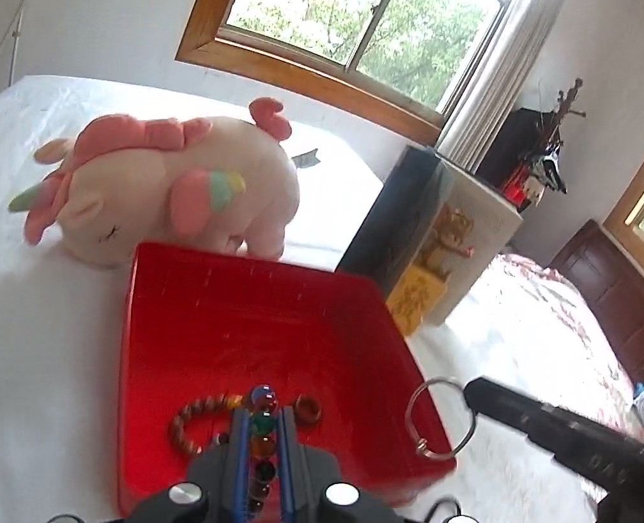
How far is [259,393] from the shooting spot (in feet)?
0.405

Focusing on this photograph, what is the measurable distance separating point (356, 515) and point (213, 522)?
3.1 cm

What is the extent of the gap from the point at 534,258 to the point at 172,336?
2.864 meters

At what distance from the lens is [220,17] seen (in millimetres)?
1446

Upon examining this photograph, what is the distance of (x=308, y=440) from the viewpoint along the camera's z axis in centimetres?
31.1

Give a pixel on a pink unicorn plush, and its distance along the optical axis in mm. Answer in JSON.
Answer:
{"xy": [170, 187], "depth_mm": 341}

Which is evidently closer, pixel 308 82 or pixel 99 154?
pixel 99 154

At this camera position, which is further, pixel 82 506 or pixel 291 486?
pixel 82 506

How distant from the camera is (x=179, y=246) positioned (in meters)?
0.336

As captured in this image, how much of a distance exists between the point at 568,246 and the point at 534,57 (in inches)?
52.81

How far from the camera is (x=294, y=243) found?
1.849ft

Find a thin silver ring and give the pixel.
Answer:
(440, 417)

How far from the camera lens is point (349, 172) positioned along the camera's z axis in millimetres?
976

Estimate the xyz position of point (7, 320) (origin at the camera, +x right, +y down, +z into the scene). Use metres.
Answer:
(-0.271, 0.041, 0.258)

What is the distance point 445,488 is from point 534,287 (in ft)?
6.878

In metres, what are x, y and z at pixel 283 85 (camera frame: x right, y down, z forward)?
(-0.156, -0.848, 1.749)

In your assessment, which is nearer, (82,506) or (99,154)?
(82,506)

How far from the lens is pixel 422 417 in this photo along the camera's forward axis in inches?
12.63

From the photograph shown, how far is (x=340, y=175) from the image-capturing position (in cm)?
91.8
